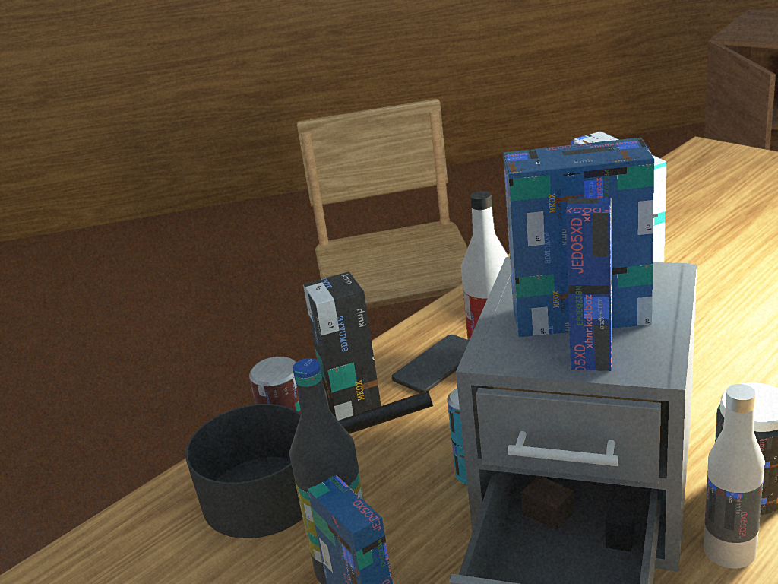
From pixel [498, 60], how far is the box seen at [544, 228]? 349 centimetres
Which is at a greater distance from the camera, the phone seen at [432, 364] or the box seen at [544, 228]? the phone
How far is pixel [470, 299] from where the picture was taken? 147 centimetres
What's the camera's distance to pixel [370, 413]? 130 centimetres
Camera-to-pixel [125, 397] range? 321 centimetres
